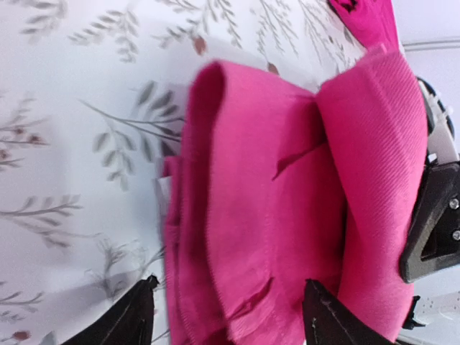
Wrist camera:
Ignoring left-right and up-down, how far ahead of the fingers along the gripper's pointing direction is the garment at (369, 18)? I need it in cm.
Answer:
The garment at (369, 18): 18.9 cm.
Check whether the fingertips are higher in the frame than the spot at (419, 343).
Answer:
Yes.
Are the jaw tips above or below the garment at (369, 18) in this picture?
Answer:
The jaw tips appear below the garment at (369, 18) in the picture.
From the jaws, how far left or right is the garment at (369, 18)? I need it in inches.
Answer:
6.0 in to the right, approximately.
